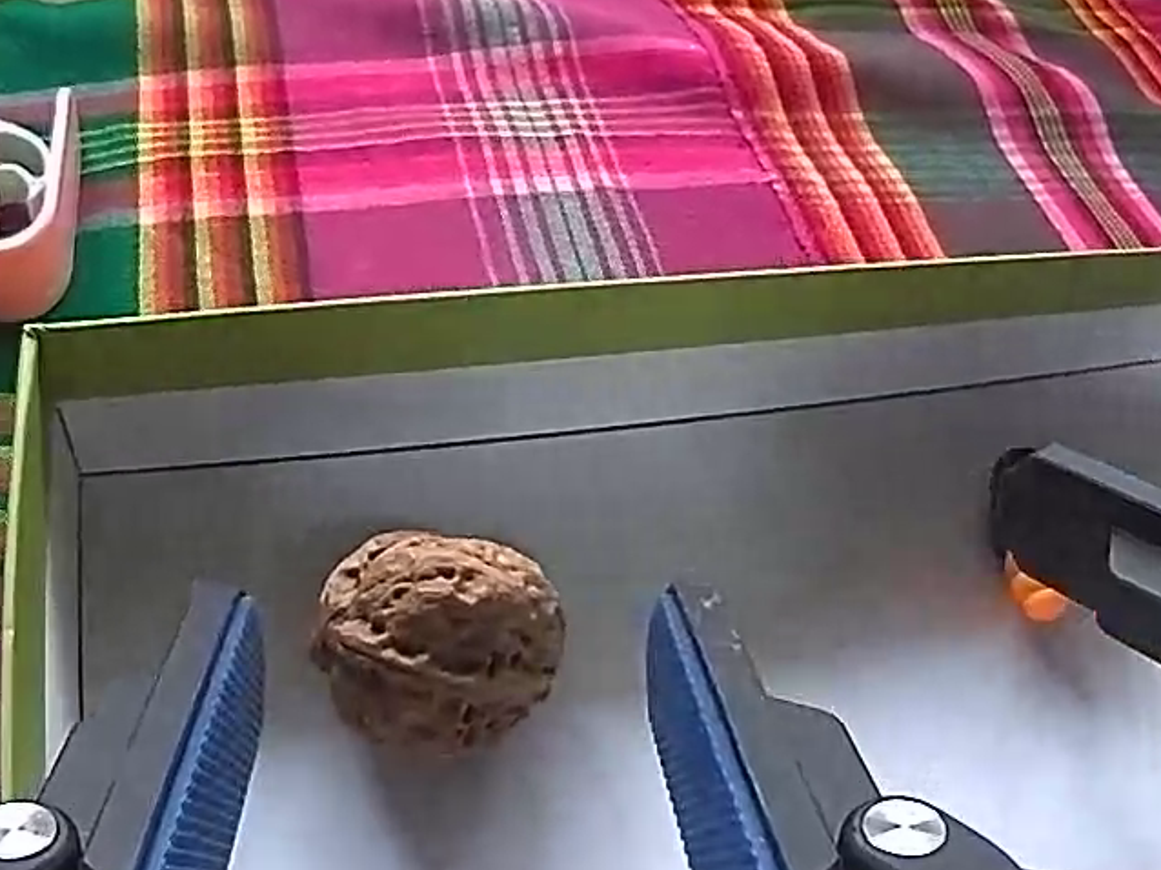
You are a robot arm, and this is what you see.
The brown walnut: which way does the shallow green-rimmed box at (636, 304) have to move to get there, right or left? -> Left.
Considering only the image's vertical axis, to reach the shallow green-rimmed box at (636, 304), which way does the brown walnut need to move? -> Up.
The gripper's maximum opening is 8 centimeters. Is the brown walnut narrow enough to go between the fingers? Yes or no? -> Yes.
